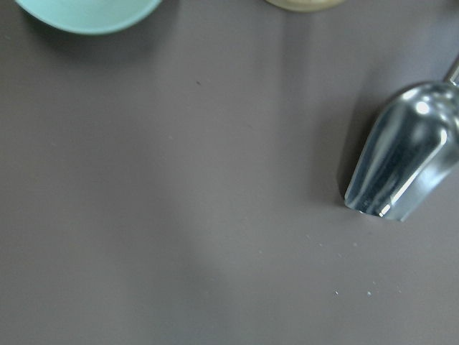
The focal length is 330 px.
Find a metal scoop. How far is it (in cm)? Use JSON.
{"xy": [410, 152], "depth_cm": 31.9}
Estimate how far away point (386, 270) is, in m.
0.379
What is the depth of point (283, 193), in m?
0.345
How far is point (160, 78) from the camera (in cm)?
30.7
